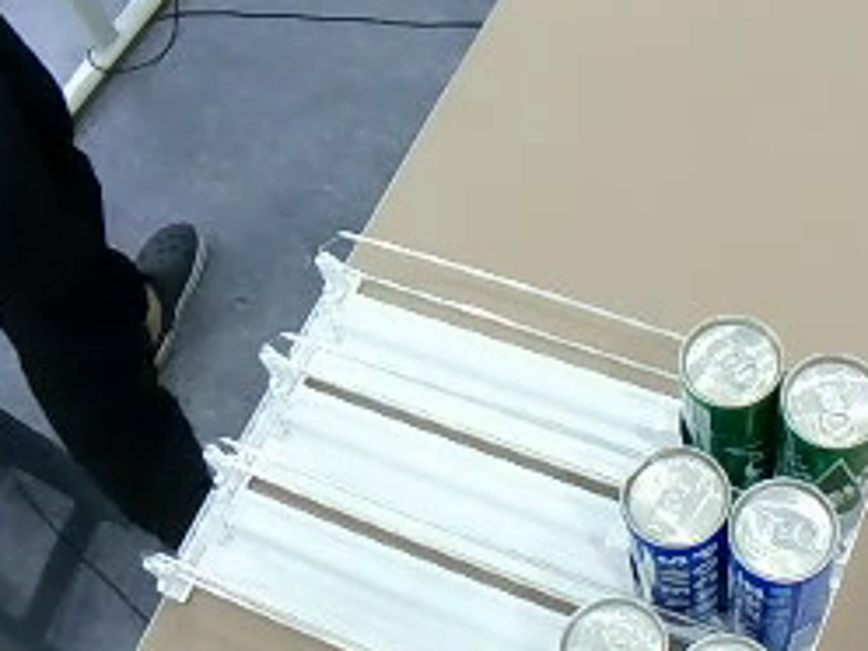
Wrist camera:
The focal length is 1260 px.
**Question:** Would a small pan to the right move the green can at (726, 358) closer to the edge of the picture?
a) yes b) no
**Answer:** b

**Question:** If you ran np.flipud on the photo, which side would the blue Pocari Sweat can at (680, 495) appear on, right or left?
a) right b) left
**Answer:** a

